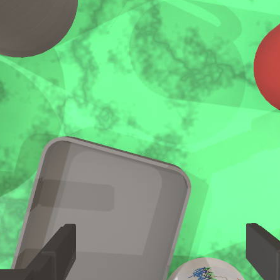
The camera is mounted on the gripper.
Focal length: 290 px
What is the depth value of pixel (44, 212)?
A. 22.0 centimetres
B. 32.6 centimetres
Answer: A
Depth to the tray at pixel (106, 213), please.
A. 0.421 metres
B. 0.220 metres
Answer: B
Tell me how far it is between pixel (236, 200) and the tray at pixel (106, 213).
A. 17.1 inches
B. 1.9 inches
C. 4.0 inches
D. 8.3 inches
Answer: C
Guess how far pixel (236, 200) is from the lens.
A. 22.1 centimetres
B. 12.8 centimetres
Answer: A
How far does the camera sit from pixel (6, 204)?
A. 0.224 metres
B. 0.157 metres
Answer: A
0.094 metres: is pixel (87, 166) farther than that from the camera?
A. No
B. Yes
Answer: B
